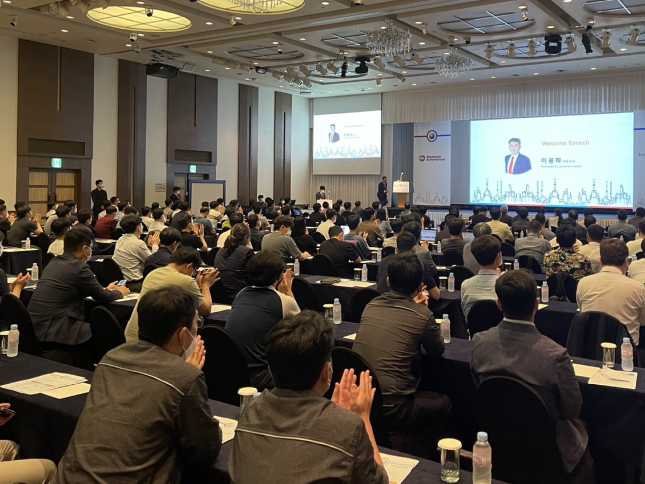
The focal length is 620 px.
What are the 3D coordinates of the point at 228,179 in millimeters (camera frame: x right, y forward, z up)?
(-2901, 19600, 1936)

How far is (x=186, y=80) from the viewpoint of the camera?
59.4 feet

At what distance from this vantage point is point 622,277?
13.0 ft

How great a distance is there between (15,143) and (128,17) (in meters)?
4.42

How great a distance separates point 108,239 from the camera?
966 centimetres

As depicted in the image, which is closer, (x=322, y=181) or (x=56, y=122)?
(x=56, y=122)

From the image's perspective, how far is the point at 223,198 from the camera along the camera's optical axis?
62.4 feet

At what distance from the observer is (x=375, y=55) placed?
14567 mm

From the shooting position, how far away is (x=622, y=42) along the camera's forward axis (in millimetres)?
12778

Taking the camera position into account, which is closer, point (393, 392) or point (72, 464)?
point (72, 464)

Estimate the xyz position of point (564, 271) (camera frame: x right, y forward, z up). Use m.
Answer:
(2.14, 5.38, -0.26)

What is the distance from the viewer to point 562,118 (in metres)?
17.0

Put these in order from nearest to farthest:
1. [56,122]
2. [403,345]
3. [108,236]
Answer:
[403,345]
[108,236]
[56,122]

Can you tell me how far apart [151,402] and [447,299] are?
357 centimetres

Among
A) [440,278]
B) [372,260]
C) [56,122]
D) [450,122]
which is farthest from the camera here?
[450,122]

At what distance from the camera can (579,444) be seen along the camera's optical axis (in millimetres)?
2567

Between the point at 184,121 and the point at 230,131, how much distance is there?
1733mm

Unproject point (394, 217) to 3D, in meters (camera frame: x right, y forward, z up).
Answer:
(2.11, 18.04, 0.73)

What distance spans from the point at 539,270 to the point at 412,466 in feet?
18.0

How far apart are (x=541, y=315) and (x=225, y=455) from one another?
128 inches

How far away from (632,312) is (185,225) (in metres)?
5.17

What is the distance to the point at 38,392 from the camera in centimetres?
271

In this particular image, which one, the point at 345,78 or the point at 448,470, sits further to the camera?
the point at 345,78
